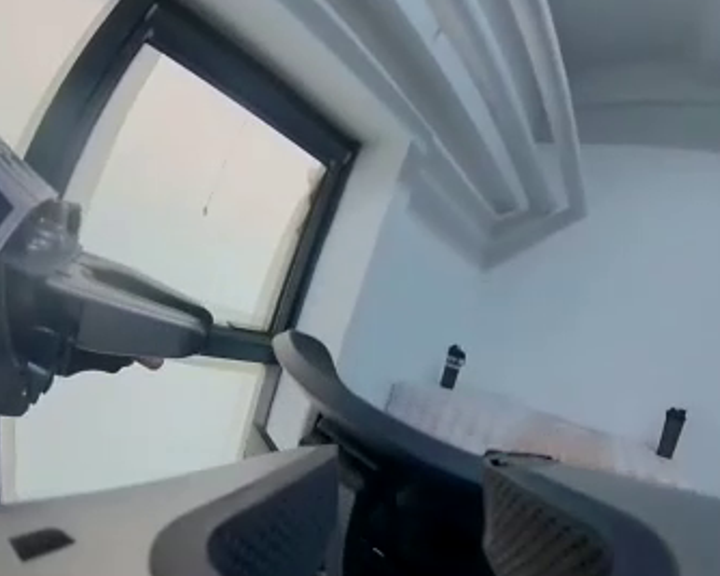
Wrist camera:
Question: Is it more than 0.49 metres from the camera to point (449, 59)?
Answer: yes

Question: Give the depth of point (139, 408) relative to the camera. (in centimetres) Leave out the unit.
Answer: 106.7

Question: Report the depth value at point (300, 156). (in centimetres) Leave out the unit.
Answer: 130.7

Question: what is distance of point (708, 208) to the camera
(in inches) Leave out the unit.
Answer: 45.1

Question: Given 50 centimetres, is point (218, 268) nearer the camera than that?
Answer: no

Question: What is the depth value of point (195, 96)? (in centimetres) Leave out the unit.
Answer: 100.9

